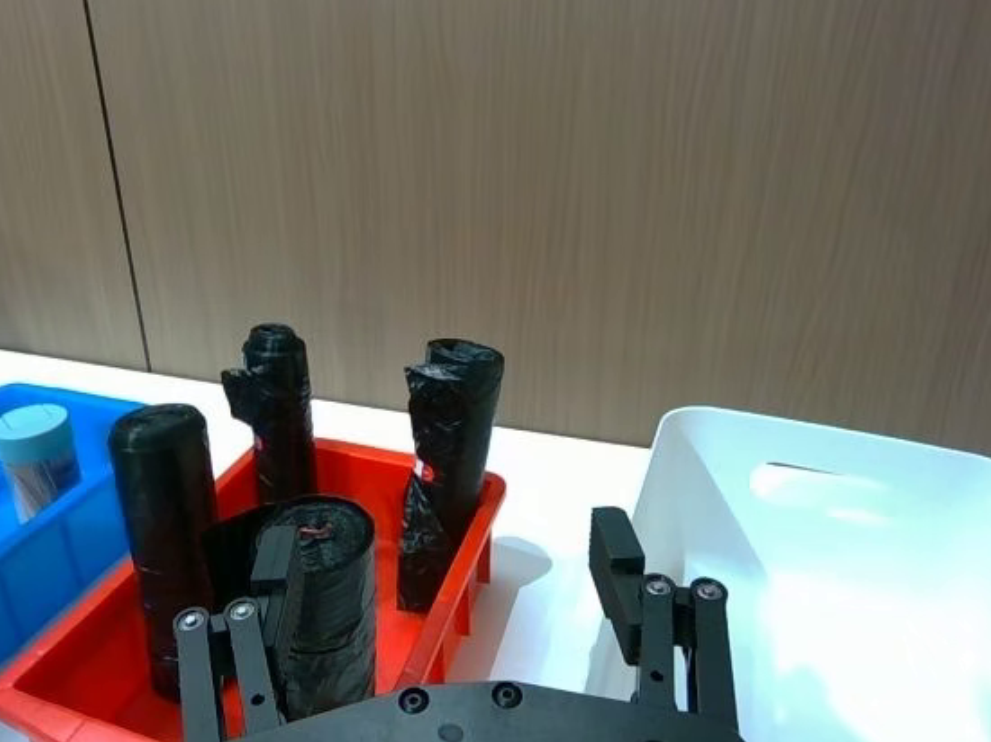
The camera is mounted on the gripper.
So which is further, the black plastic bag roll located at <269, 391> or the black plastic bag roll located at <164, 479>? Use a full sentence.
When the black plastic bag roll located at <269, 391> and the black plastic bag roll located at <164, 479> are compared by camera distance, the farther is the black plastic bag roll located at <269, 391>.
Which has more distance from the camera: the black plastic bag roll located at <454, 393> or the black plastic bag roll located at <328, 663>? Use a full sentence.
For the black plastic bag roll located at <328, 663> versus the black plastic bag roll located at <454, 393>, the deeper object is the black plastic bag roll located at <454, 393>.
